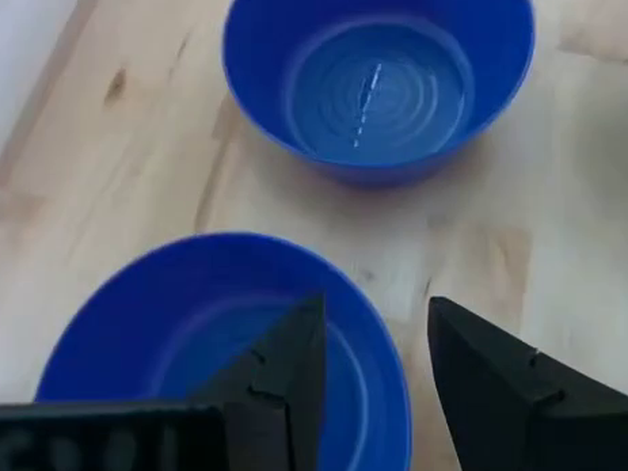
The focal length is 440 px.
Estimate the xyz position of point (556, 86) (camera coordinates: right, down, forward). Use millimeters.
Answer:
(119, -73, 208)

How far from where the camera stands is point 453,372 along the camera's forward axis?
0.08 metres

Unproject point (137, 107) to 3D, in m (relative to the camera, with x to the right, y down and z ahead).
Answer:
(-0.094, -0.069, 0.242)

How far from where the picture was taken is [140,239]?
0.719ft

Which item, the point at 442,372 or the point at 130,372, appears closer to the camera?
the point at 442,372

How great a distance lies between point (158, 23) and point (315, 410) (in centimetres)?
24.7

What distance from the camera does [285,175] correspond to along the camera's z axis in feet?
0.71

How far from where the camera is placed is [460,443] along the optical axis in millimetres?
82

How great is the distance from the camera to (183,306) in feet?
0.60

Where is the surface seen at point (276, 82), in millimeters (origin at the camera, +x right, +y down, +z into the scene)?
(-18, -76, 219)

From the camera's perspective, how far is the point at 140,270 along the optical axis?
164 millimetres

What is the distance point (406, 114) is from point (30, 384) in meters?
0.22

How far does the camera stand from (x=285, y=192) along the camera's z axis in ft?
0.70

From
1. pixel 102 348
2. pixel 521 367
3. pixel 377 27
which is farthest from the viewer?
pixel 377 27

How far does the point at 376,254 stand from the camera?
0.20 meters

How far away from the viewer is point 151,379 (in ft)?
0.61

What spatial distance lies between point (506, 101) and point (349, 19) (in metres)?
0.10

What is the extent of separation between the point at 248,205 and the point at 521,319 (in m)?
0.13

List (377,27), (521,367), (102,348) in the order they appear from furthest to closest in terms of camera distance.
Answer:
1. (377,27)
2. (102,348)
3. (521,367)

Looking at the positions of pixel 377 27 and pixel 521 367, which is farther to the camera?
pixel 377 27

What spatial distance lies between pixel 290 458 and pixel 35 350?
7.60 inches

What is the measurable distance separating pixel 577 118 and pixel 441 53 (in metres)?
0.07

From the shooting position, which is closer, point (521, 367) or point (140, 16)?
point (521, 367)
